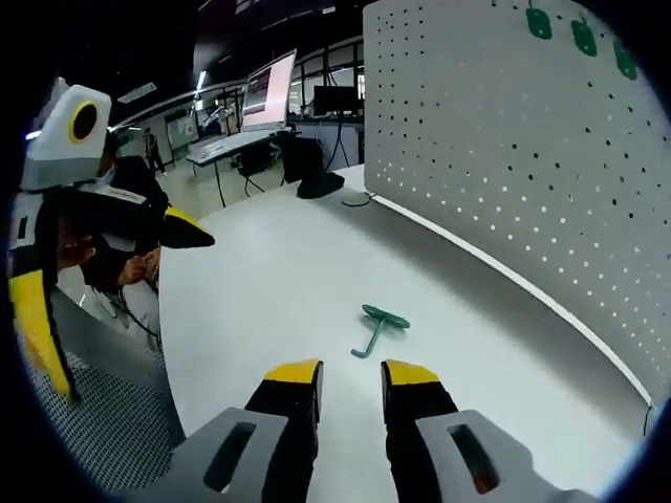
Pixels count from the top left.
[INFO] pixel <447, 313> depth estimate: 197 mm
[INFO] pixel <455, 115> depth estimate: 201 mm
[INFO] pixel <269, 237> z-depth: 307 mm
[INFO] pixel <239, 374> depth value: 150 mm
